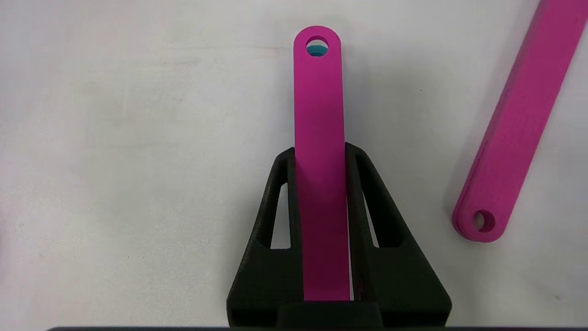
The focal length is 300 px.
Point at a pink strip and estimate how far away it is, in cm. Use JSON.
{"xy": [318, 115], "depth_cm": 12.1}
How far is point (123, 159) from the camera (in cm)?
14.3
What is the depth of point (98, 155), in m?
0.144
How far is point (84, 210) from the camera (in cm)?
14.1
